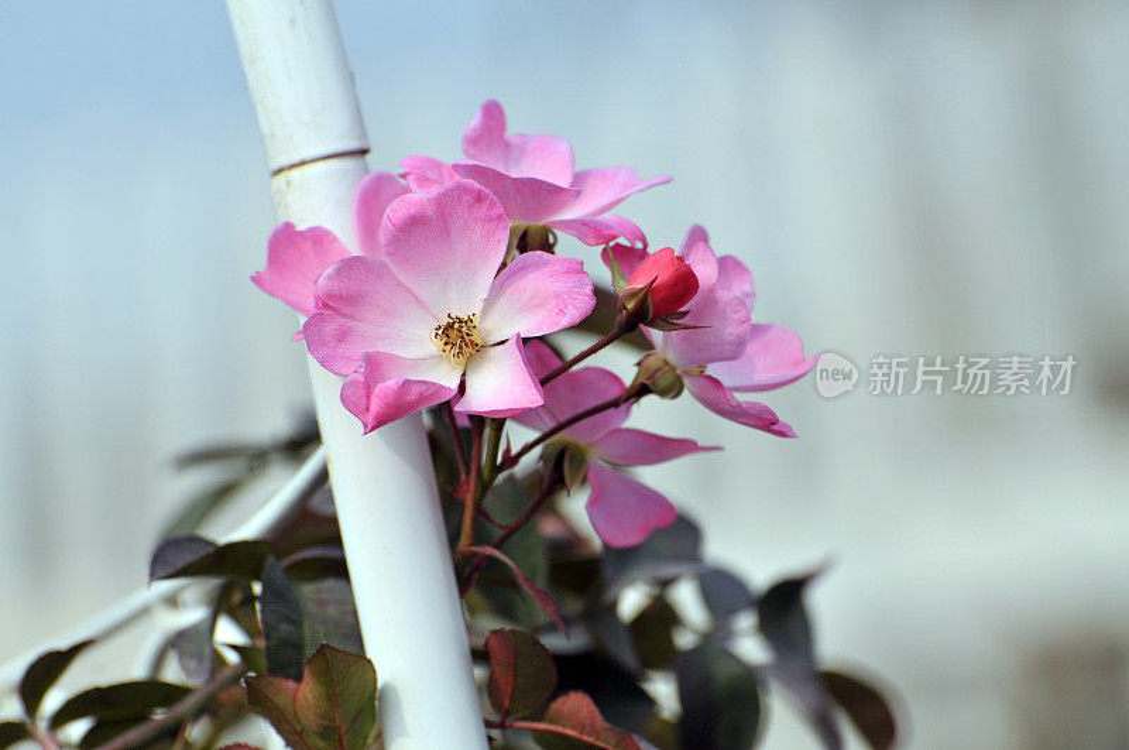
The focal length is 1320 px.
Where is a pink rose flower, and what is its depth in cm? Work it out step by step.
Position in the image: (441, 310)
Endpoints: (314, 355), (579, 262)
Apparent size = sqrt((579 - 314)^2 + (355 - 262)^2) = 281 px
Physical size: about 6.2 cm
Depth = focal length * physical size / apparent size = 1320 * 6.2 / 281 = 29.1 cm
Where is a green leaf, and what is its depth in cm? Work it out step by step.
Position in the image: (119, 701)
Endpoints: (51, 718), (188, 688)
Apparent size = sqrt((188 - 51)^2 + (718 - 688)^2) = 140 px
Physical size: about 4.0 cm
Depth = focal length * physical size / apparent size = 1320 * 4.0 / 140 = 37.7 cm
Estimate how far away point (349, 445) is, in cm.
31.0
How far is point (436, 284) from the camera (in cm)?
29.7
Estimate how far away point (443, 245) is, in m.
0.29
